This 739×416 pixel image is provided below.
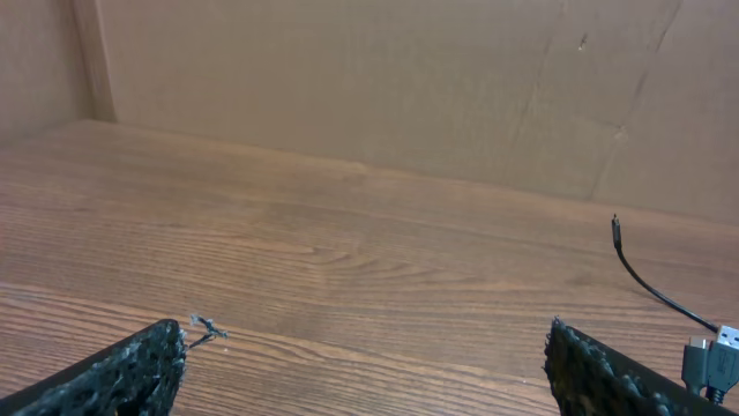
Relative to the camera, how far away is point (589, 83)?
21.11 inches

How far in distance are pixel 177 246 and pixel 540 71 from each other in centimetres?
52.5

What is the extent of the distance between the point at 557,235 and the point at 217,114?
1.820 feet

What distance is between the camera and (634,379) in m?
0.067

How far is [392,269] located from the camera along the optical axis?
0.394 meters

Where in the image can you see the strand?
[644,284]

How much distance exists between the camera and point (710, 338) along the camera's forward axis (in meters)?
0.362

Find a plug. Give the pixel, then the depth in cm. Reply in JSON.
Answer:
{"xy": [721, 340], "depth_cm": 24.0}

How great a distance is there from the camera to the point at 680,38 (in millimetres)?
498

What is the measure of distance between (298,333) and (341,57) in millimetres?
414

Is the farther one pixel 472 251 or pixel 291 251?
pixel 472 251

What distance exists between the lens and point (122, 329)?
28.9 centimetres

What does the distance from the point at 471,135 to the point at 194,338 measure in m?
0.473

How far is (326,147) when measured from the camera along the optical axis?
0.629 metres

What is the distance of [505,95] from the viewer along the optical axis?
55.8cm

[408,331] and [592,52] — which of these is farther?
[592,52]

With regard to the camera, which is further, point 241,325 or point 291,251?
point 291,251

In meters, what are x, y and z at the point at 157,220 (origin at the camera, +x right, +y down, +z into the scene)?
(-0.240, 0.013, 0.419)

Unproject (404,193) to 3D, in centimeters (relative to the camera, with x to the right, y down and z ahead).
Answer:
(5.0, -2.2, 55.2)
